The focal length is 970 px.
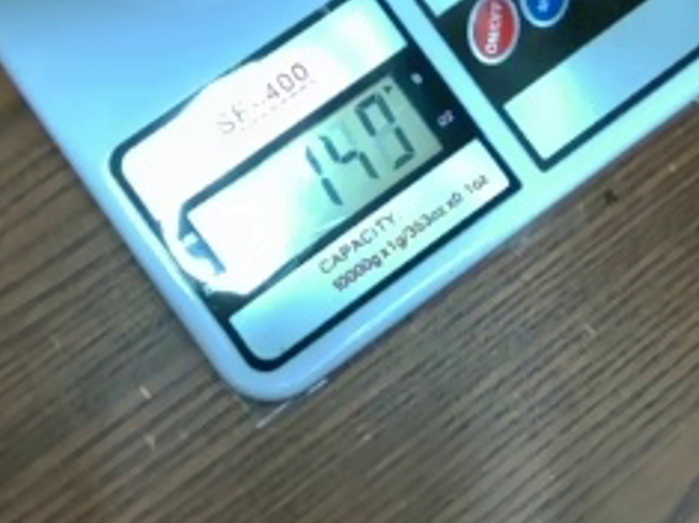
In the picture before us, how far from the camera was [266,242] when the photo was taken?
200mm

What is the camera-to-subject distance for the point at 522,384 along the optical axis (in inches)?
8.40

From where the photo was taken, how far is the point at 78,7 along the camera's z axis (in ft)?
0.66

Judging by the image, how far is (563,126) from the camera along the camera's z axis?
20.6 cm

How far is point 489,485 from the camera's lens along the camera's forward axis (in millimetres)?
210

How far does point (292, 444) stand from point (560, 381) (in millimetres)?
60

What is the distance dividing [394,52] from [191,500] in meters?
0.10

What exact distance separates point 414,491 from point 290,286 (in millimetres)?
52

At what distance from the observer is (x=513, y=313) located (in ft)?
0.71

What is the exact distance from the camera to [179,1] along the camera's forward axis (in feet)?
0.66

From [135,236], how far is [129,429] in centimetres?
4.3

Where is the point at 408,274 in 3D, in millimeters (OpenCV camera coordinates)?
(12, 3, 201)

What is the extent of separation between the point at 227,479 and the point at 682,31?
0.14 m

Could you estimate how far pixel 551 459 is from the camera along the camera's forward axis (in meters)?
0.21

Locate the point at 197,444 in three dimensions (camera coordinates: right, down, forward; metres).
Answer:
(-0.032, 0.039, 0.210)

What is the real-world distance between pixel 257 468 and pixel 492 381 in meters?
0.05

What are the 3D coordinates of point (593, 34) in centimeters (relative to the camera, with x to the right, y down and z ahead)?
(5.3, -5.0, 20.8)

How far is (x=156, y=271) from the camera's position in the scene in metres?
0.20
